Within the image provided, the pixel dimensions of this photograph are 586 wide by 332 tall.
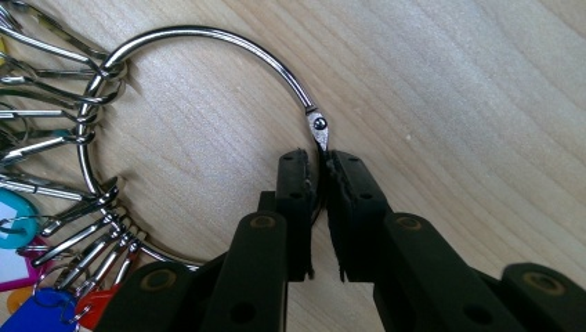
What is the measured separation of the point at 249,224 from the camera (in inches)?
2.77

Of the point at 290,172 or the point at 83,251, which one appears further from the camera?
the point at 83,251

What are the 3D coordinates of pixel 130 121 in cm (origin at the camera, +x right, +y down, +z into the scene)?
(-5.7, -1.6, 10.5)

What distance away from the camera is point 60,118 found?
0.105 metres

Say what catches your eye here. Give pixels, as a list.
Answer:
- large metal key ring (208,42)

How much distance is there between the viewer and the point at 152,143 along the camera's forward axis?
0.107m

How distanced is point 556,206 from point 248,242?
120mm

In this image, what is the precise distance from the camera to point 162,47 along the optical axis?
98mm

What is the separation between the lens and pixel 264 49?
9.7 cm

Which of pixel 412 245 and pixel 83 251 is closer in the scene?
pixel 412 245

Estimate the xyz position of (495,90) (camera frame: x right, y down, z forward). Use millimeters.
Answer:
(68, -25, 101)

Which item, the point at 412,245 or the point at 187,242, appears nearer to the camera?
the point at 412,245

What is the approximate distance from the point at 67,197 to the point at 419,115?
130 millimetres

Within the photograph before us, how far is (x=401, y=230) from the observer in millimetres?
69

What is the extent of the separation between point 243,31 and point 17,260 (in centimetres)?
12.1

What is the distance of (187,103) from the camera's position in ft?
0.338

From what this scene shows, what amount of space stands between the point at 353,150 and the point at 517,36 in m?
0.063

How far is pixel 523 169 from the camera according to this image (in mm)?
109
